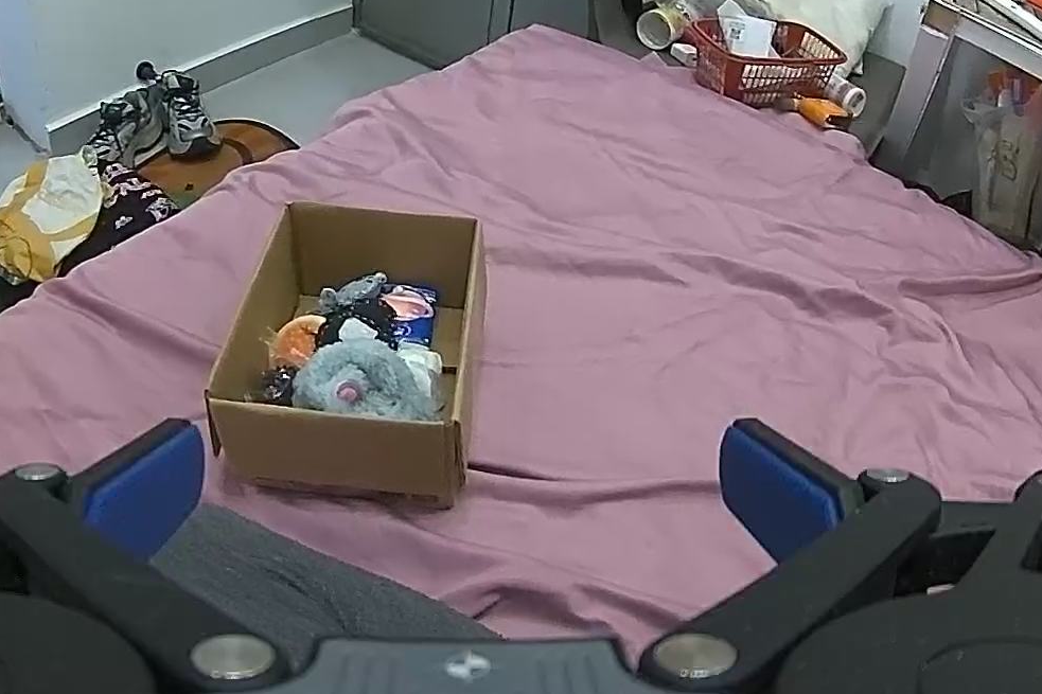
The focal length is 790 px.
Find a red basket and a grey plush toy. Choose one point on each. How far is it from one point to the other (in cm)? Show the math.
Red basket: pixel (805, 64), depth ~ 97.1 cm
Grey plush toy: pixel (364, 374), depth ~ 48.9 cm
Gap across the image ~ 60.8 cm
Depth gap = 97.1 - 48.9 = 48.2 cm
Total distance = sqrt(gap across the image**2 + depth gap**2) = sqrt(60.8**2 + 48.2**2) = 77.6 cm
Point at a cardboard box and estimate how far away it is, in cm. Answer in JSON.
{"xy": [322, 245], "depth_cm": 61.5}
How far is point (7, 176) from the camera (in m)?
1.453
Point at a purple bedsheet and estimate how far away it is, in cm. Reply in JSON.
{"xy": [699, 260], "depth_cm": 69.5}
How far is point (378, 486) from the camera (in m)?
0.479
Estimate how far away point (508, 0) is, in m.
1.747
